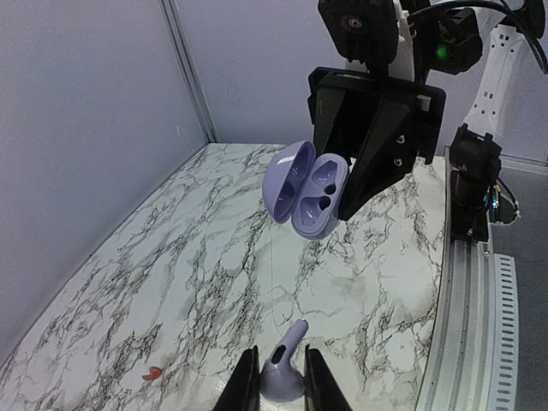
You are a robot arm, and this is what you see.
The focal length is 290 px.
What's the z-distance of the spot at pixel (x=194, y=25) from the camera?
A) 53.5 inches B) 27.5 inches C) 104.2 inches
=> B
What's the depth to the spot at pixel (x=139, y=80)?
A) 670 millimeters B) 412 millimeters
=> A
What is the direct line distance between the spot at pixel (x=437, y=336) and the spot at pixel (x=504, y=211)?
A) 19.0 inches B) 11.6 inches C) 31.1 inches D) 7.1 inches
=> B
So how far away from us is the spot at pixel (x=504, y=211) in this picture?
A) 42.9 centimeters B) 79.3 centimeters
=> A
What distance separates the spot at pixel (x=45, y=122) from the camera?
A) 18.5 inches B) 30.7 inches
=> A
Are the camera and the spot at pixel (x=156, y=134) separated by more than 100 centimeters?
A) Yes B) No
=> B
